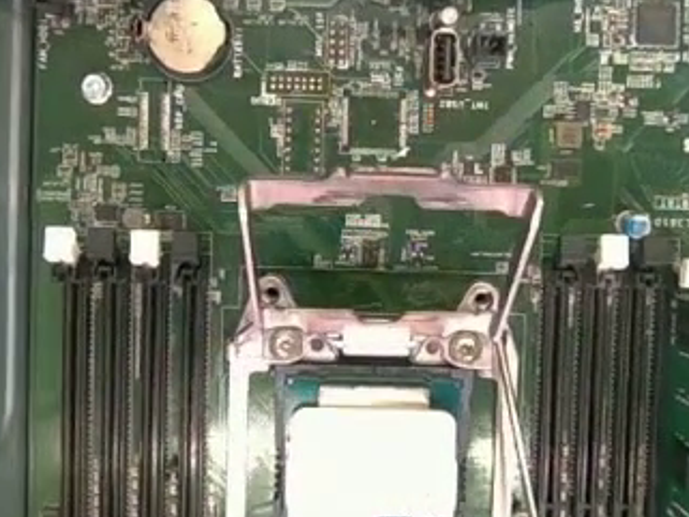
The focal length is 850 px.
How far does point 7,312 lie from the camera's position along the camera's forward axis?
0.22 meters

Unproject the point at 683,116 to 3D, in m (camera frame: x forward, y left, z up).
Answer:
(0.224, -0.091, 0.038)

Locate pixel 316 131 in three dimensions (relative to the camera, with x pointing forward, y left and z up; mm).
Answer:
(224, 7, 33)

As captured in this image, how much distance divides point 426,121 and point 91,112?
8.8 cm

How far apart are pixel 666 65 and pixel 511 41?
0.138 feet

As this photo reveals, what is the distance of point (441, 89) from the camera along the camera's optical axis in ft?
0.73

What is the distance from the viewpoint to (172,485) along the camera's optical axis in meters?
0.23

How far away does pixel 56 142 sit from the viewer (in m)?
0.22

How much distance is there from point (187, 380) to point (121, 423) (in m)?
0.02

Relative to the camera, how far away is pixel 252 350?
225mm

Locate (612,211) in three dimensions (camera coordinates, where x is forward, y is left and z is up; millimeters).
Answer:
(226, -72, 13)

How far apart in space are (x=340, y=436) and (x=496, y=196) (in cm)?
7.4

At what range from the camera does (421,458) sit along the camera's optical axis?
221mm

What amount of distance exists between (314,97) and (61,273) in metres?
0.08

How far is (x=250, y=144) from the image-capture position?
0.734ft

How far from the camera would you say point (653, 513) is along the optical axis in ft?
0.75

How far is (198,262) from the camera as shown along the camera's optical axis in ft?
0.70

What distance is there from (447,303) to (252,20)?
0.297 feet
